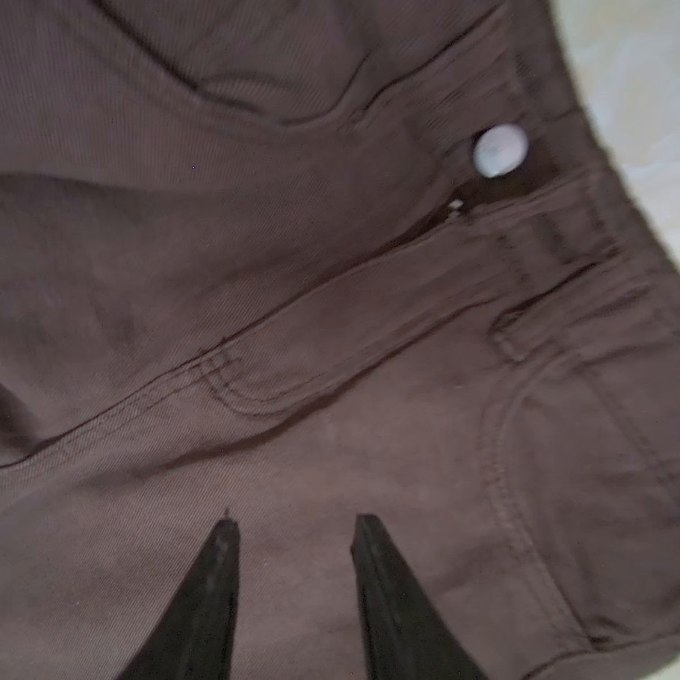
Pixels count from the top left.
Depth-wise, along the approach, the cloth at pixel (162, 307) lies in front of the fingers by 10.4 centimetres.
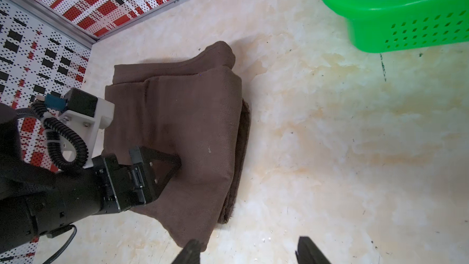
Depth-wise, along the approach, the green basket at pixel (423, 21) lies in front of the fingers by 12.8 centimetres.
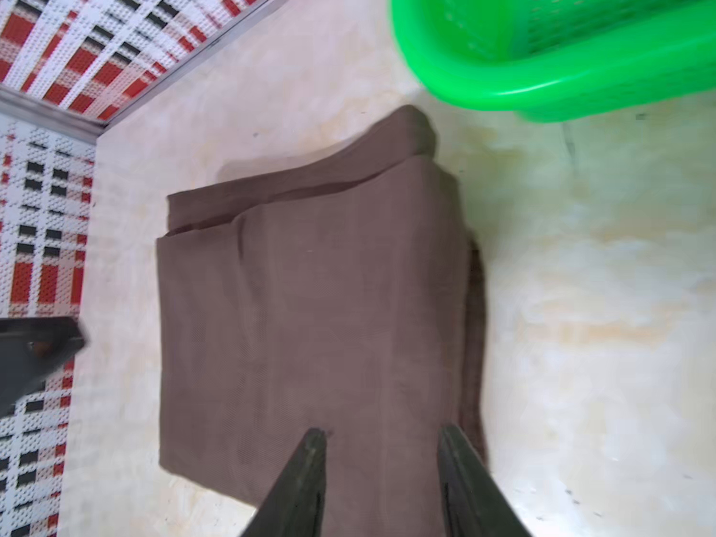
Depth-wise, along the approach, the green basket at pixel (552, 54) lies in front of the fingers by 7.2 centimetres.
